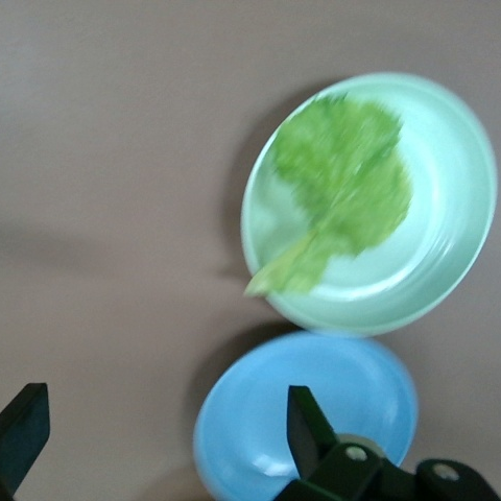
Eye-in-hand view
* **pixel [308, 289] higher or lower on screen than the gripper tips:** higher
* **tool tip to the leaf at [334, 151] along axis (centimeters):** 14
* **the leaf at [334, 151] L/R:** right
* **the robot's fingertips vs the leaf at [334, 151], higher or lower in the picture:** lower
